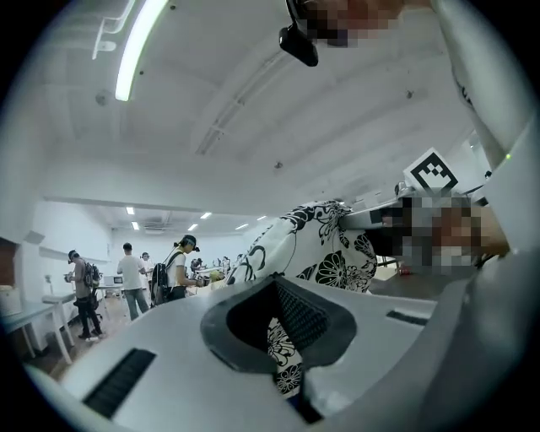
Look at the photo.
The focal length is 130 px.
Tell me which of pixel (189, 204) and pixel (332, 138) sits nearer to the lens.

pixel (189, 204)

Estimate the distance that separates pixel (189, 204) and pixel (199, 196). I need it in metres. Digits only.

0.3

Which is farther from the spot the photo was taken from, pixel (214, 277) or pixel (219, 156)?

pixel (219, 156)

Which has the larger depth value, pixel (160, 207) or pixel (199, 196)?

pixel (199, 196)

Checking: how far is pixel (355, 120) from my camera right now in metres? Digits only.

2.5

Based on this photo, what's the distance between pixel (332, 138) and pixel (219, 156) in metres? Digits only.

3.1

